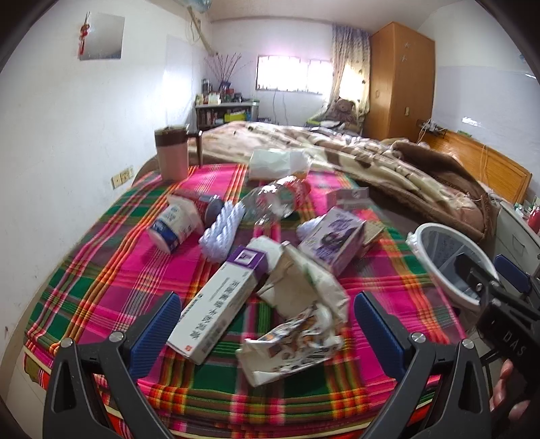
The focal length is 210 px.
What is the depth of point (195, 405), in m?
0.112
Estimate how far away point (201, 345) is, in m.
0.143
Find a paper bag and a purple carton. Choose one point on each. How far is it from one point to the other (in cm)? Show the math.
Paper bag: pixel (303, 280), depth: about 17.5 cm
Purple carton: pixel (333, 239), depth: about 22.5 cm
Difference across the image: about 5.4 cm
Depth difference = 22.5 - 17.5 = 5.0 cm
Total distance = sqrt(difference across the image^2 + depth difference^2) = sqrt(5.4^2 + 5.0^2) = 7.4 cm
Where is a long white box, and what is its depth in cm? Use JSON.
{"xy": [219, 304], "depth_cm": 17.1}
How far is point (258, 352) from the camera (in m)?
0.140
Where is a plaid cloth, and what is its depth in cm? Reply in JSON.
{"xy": [101, 270], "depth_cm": 21.6}
